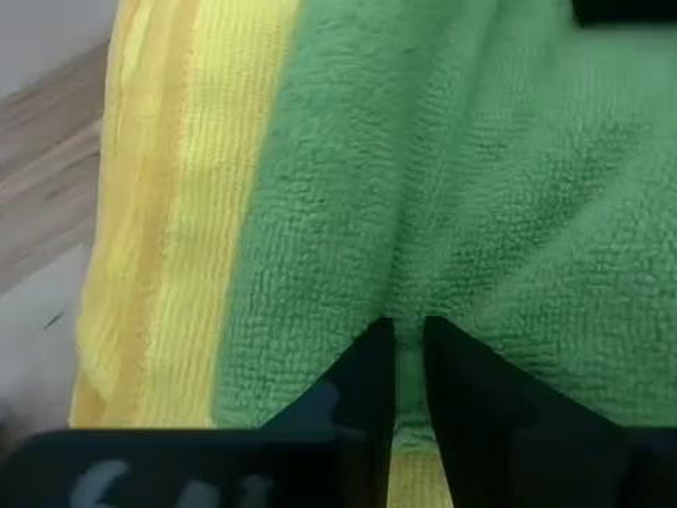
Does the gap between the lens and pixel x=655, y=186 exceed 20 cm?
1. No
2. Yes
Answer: 1. No
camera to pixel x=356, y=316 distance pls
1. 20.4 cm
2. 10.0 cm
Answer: 2. 10.0 cm
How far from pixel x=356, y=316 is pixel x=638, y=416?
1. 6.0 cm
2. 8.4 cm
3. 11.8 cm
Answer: 1. 6.0 cm
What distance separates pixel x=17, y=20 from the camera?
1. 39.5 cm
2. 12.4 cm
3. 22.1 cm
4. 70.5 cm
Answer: 3. 22.1 cm
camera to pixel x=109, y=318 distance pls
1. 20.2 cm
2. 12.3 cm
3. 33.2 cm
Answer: 2. 12.3 cm
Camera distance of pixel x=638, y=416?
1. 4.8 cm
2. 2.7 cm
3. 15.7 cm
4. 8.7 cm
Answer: 4. 8.7 cm
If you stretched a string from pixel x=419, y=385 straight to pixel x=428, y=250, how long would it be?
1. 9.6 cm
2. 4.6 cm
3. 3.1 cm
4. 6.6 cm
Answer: 3. 3.1 cm
